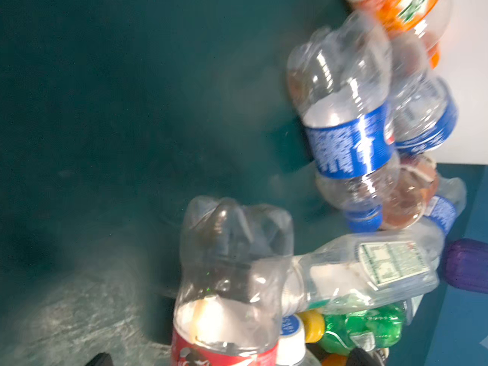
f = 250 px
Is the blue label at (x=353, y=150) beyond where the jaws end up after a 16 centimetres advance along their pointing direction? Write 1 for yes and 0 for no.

0

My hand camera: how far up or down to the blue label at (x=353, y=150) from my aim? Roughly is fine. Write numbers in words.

Up four centimetres.

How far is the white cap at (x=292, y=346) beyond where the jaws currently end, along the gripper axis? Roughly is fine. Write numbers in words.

Five centimetres.

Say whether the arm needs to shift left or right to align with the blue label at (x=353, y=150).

Right.

